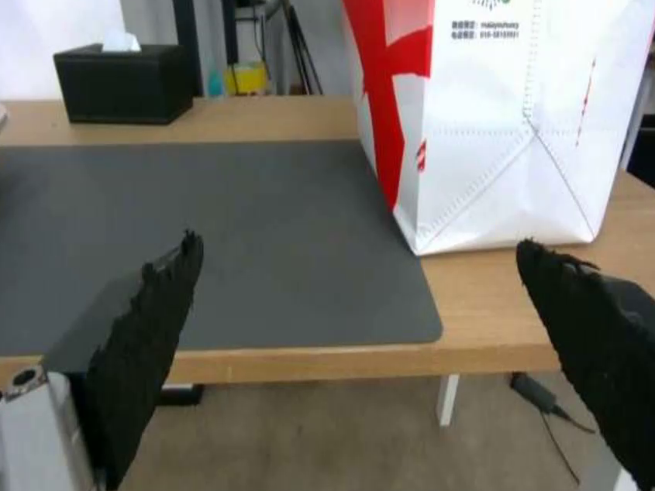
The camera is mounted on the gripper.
The takeout bag at (x=498, y=111) nearer to the lens than the surface at (x=440, y=435)? Yes.
The surface at (x=387, y=129) nearer to the lens than the surface at (x=76, y=111)? Yes.
The surface at (x=261, y=465) nearer to the lens than the surface at (x=609, y=301)? No.
The surface at (x=129, y=342) nearer to the lens than the surface at (x=164, y=179)? Yes.
